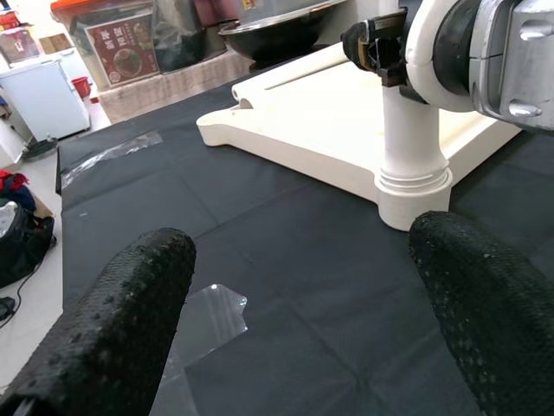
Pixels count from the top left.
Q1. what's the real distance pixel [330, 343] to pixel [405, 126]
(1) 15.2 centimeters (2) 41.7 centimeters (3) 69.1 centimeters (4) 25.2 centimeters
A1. (1)

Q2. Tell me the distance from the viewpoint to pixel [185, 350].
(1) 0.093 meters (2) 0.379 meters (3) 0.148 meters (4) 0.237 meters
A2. (4)

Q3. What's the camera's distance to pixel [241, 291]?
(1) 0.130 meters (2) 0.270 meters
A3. (2)

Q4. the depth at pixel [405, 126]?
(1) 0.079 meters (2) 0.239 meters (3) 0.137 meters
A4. (2)

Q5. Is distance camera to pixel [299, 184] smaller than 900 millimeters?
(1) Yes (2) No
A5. (1)

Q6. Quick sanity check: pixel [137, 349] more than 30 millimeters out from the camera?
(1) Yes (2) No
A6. (1)

